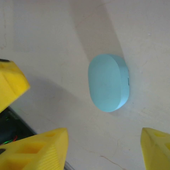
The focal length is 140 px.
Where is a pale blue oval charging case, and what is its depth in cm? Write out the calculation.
Pixel: (108, 82)
Edges: (107, 54), (110, 112)
Span in pixels = sqrt((110 - 107)**2 + (112 - 54)**2) = 58 px
Physical span ~ 5.7 cm
Distance = focal length * physical span / span in pixels = 140 * 5.7 / 58 = 13.8 cm
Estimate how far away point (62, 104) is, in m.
0.226
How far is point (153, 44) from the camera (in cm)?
12.9
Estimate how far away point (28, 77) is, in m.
0.278
